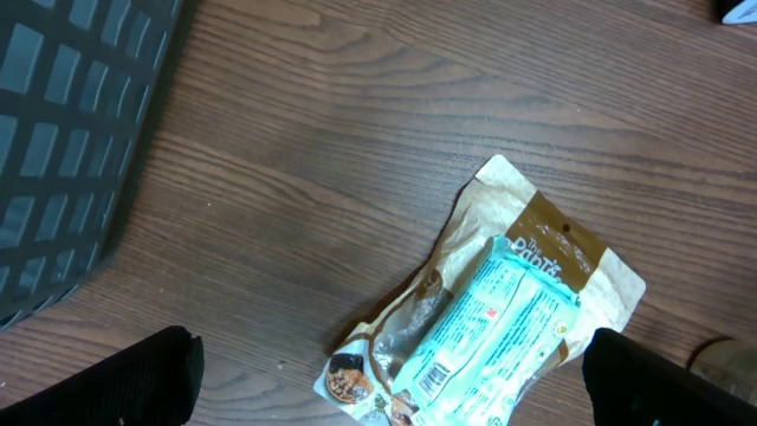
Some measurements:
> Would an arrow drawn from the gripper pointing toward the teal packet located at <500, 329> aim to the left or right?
Right.
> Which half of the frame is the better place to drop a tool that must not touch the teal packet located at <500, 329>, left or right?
Left.
